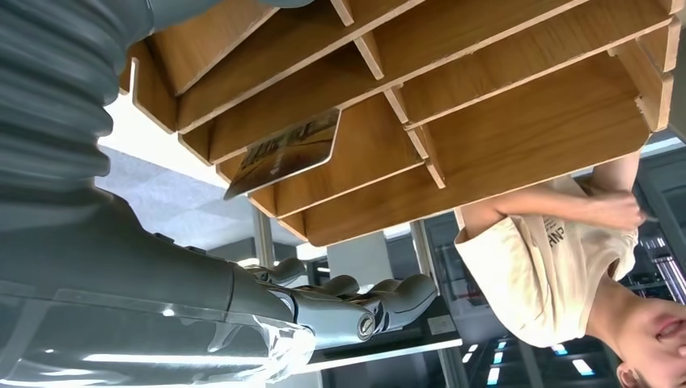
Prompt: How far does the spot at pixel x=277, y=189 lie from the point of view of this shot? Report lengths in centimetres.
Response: About 22.2 centimetres.

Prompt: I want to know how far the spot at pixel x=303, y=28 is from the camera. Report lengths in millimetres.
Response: About 146 millimetres.

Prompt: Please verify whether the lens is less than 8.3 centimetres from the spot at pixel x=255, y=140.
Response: No.

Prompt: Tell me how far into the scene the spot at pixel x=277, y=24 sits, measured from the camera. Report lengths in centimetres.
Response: About 15.5 centimetres.

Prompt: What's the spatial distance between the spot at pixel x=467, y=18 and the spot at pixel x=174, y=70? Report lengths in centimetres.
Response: About 13.9 centimetres.

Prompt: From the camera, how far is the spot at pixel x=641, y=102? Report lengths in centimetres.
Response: About 15.9 centimetres.

